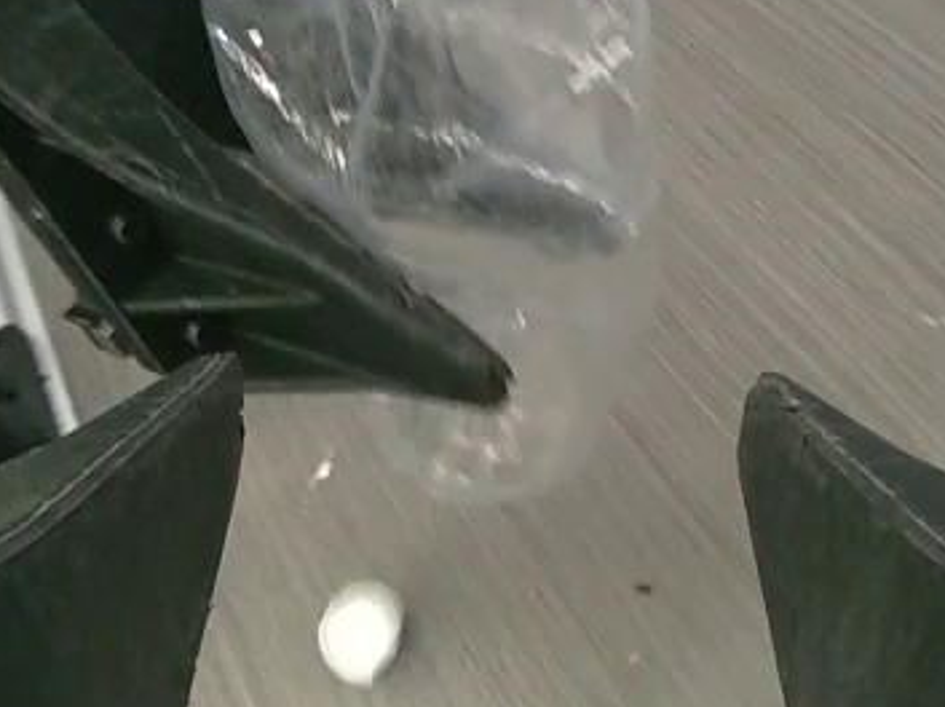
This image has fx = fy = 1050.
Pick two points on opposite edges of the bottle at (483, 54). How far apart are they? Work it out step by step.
Physical size ≈ 6.4 cm
Edges: (219, 72), (647, 43)
Size in the image = √((647 − 219)² + (72 − 43)²) = 429 px
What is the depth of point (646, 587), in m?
0.427
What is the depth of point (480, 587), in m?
0.442
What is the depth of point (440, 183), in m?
0.151
